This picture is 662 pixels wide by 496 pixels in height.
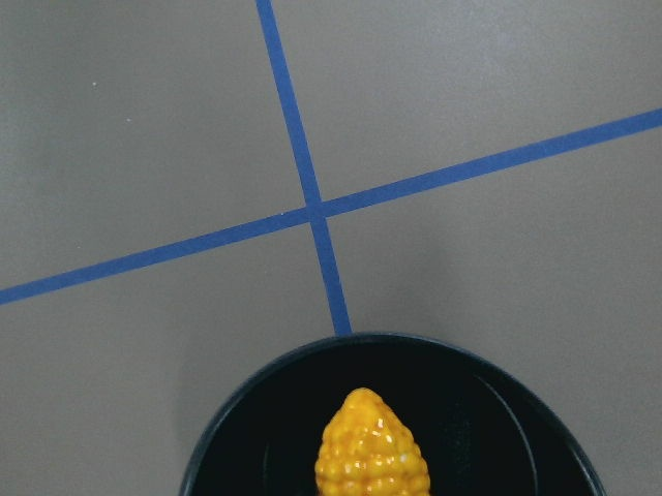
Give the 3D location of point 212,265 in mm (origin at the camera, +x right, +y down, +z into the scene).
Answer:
(-75, 12, 302)

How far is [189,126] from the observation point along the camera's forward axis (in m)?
0.32

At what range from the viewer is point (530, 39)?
284 mm

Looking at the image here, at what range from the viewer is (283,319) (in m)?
0.29

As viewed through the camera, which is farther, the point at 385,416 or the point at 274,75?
the point at 274,75

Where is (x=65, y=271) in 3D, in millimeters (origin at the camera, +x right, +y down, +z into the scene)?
(-178, 17, 319)

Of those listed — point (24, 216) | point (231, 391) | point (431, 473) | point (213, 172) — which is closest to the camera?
point (431, 473)

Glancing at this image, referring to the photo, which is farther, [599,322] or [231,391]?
[231,391]

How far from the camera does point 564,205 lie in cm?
27.0

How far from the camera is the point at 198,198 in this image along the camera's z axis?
0.31 m

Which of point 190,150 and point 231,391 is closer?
point 231,391

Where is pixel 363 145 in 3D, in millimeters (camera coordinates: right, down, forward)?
(20, -62, 294)

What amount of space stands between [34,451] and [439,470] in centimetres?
25.5

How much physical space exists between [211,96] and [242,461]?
0.738 feet

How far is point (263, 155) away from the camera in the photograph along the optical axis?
0.30 metres

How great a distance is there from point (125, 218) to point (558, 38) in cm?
29.2

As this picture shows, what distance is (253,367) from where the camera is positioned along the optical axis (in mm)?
289

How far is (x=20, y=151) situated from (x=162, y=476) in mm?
244

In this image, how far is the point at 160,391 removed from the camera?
0.976ft

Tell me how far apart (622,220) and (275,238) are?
198mm

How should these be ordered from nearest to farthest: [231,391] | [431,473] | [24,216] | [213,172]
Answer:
[431,473]
[231,391]
[213,172]
[24,216]

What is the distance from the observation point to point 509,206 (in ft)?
0.90

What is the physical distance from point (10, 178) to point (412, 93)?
283 mm
